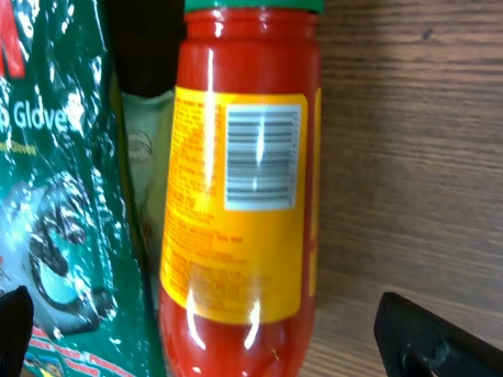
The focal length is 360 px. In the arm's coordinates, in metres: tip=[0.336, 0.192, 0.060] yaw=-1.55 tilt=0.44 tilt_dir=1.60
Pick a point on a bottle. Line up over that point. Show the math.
Bottle: pixel (241, 226)
Where the gripper would land: (228, 270)
Gap right in the image ≈ 0.002 m
Gap up in the image ≈ 0.014 m
Image right, in the arm's axes = (cos(yaw), sin(yaw)) = (cos(-1.55), sin(-1.55)) = (0.021, -1.000)
Image up, in the arm's axes = (-sin(yaw), cos(yaw)) = (1.000, 0.021)
Move = gap right × image right + gap up × image up = 0.002 × (0.021, -1.000) + 0.014 × (1.000, 0.021) = (0.014, -0.002) m
Goal = tip + move = (0.336, 0.192) + (0.014, -0.002) = (0.350, 0.190) m
Distance to move = √(0.014² + (-0.002)²) = 0.014 m
Lined up to begin with (within 0.02 m)? 0.014 < 0.02, so yes
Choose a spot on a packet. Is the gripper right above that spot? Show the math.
Packet: pixel (1, 41)
Where the gripper would land: (228, 270)
Gap right in the image ≈ -0.101 m
Gap up in the image ≈ 0.062 m
Image right, in the arm's axes = (cos(yaw), sin(yaw)) = (cos(-1.55), sin(-1.55)) = (0.021, -1.000)
Image up, in the arm's axes = (-sin(yaw), cos(yaw)) = (1.000, 0.021)
Move = gap right × image right + gap up × image up = -0.101 × (0.021, -1.000) + 0.062 × (1.000, 0.021) = (0.060, 0.102) m
Goal = tip + move = (0.336, 0.192) + (0.060, 0.102) = (0.396, 0.294) m
Distance to move = √(0.060² + 0.102²) = 0.118 m
Lined up (within 0.02 m)? 0.118 ≥ 0.02, so no
